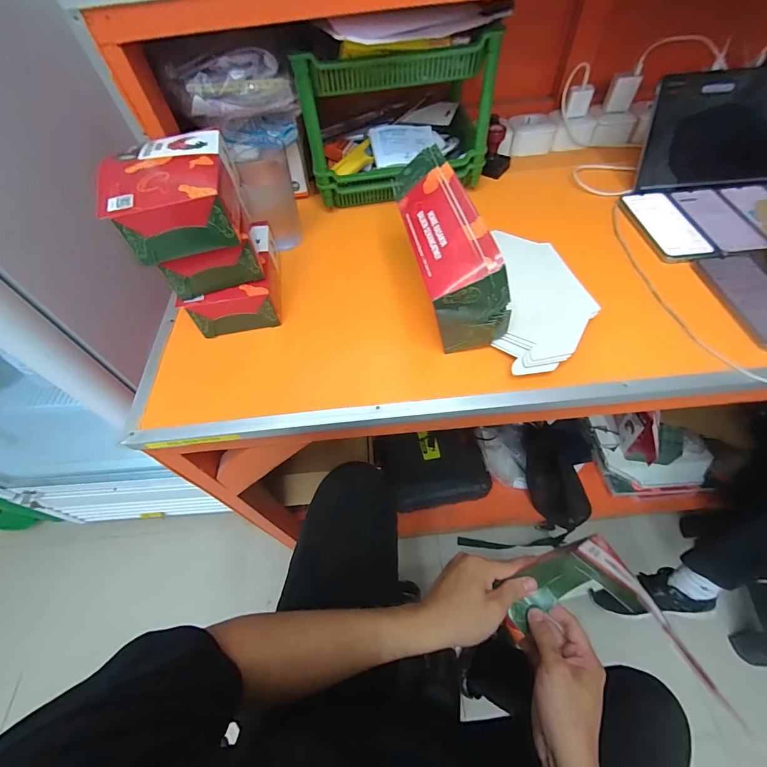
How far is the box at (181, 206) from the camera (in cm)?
41.8
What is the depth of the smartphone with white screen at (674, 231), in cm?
57.2
